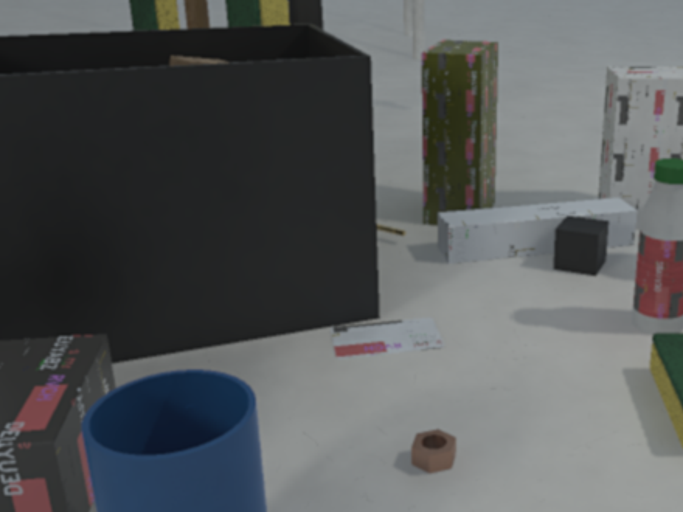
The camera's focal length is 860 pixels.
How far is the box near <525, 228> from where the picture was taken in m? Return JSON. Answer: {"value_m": 0.837}
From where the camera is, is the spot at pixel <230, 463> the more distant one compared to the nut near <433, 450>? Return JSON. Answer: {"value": false}
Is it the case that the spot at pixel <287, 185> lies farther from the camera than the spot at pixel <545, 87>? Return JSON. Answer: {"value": false}
